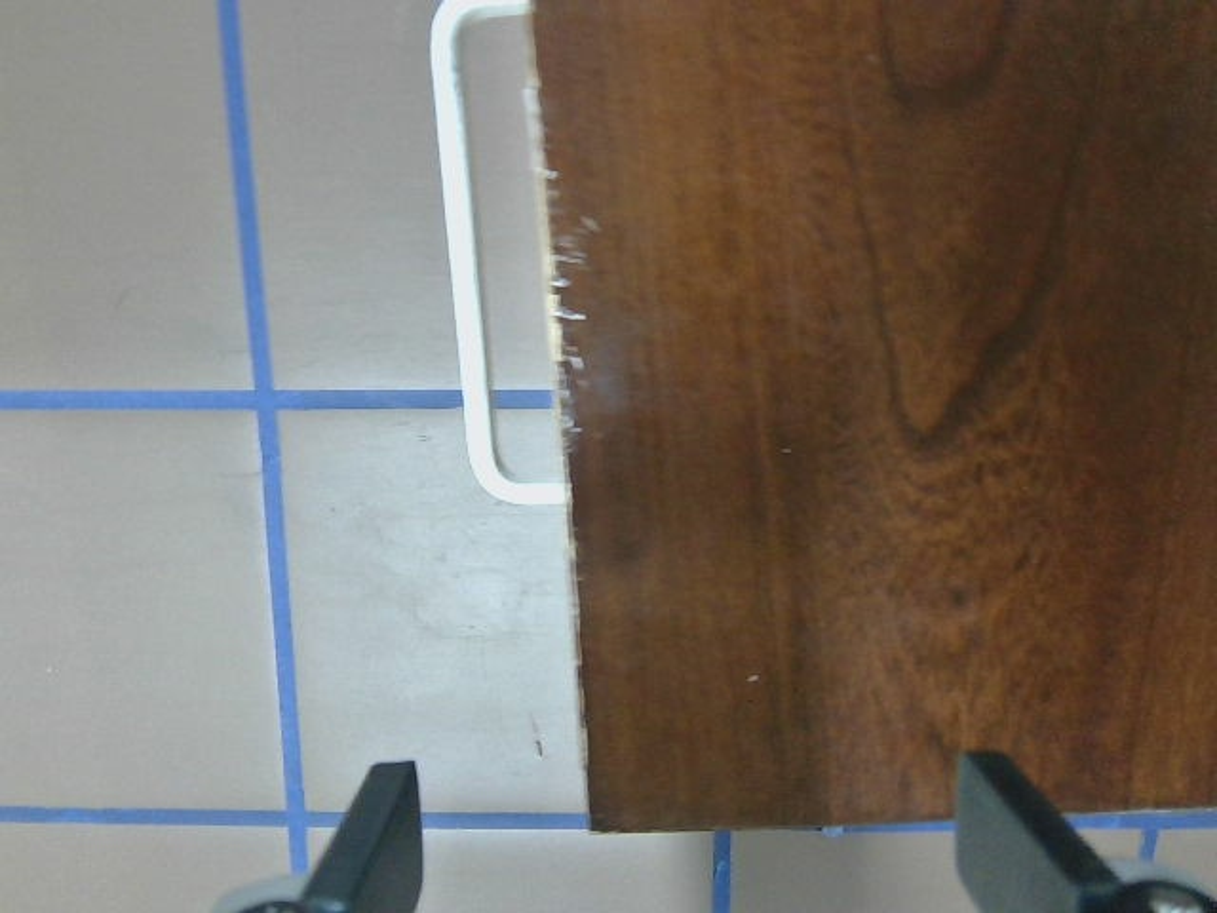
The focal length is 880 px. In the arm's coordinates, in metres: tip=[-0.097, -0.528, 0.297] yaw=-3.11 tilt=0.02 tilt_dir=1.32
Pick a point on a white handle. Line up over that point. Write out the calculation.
White handle: at (480, 442)
Where the gripper would land: (661, 617)
Gap right in the image ≈ -0.059 m
Gap up in the image ≈ 0.046 m
Image right, in the arm's axes = (cos(yaw), sin(yaw)) = (cos(-3.11), sin(-3.11)) = (-1.000, -0.032)
Image up, in the arm's axes = (-sin(yaw), cos(yaw)) = (0.032, -1.000)
Move = gap right × image right + gap up × image up = -0.059 × (-1.000, -0.032) + 0.046 × (0.032, -1.000) = (0.060, -0.044) m
Target = tip + move = (-0.097, -0.528) + (0.060, -0.044) = (-0.037, -0.572) m
Length of the move = √(0.060² + (-0.044)²) = 0.074 m
Lined up before moving (within 0.02 m)? 0.074 ≥ 0.02, so no
